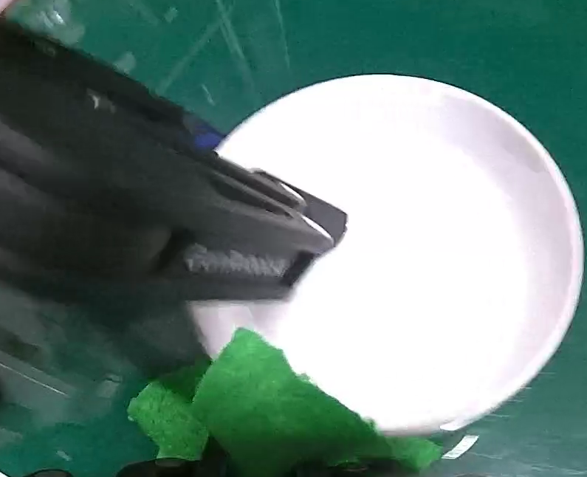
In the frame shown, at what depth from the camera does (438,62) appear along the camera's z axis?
253 millimetres

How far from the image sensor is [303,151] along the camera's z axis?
182mm

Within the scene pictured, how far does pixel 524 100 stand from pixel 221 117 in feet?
0.471

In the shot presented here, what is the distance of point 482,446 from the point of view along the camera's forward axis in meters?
0.171

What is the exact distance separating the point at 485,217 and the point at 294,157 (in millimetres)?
65

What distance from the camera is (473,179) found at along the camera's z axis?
171 mm

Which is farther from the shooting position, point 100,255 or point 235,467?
point 235,467

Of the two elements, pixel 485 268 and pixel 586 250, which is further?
pixel 586 250

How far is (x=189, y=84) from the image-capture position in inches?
10.95

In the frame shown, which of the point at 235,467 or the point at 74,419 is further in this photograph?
the point at 74,419

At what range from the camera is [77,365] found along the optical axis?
0.216 metres

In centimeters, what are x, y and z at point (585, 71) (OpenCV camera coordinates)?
(14.3, -8.6, 23.5)

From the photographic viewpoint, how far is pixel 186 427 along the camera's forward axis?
11.9 cm

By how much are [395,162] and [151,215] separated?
0.120 meters

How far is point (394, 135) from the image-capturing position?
0.180 metres

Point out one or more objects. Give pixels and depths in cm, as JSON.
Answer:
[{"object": "green cloth", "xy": [266, 409], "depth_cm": 11.6}]

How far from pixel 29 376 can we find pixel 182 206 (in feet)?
0.594

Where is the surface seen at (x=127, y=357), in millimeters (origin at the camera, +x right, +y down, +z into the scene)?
(-68, 47, 213)
